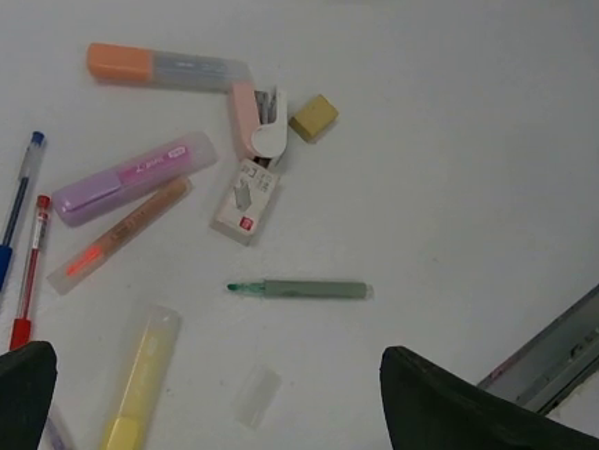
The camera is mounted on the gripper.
> If the photo were mistakenly rotated 180 degrees and then flipped top-to-bottom, which side of centre would the purple marker near (79, 202) be on, right or left? Return JSON.
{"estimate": "right"}
> Suppose a gust pushed the yellow marker near (122, 442) leftward in the camera's view. Would that bring it nearer to the white eraser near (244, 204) side to side? Return JSON.
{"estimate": "no"}
> If this photo were printed on thin paper and viewed from the printed side, on which side would the purple marker near (79, 202) be: left or right? Return JSON.
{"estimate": "left"}
> If a box is put right beside the red pen near (21, 322) on its left-hand side in the picture, is it horizontally closer to the grey-green pen near (269, 287) than the red pen near (21, 322) is? Return JSON.
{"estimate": "no"}
> Which of the red pen near (21, 322) or the yellow marker near (122, 442) does not have the other one to its left, from the camera's view? Return JSON.
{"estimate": "the red pen"}
